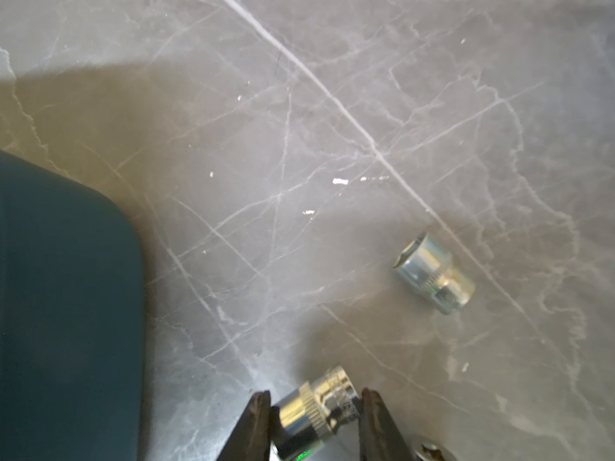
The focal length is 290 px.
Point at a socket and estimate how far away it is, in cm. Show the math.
Position in the image: (311, 412)
Edge pixels: (273, 443), (352, 384)
Span in the image = sqrt((352 - 273)**2 + (443 - 384)**2) = 99 px
Real span ~ 2.9 cm
Depth = focal length * real span / span in the image = 290 * 2.9 / 99 = 8.5 cm
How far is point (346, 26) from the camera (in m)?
0.124
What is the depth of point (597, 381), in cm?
9.6
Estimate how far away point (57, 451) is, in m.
0.078
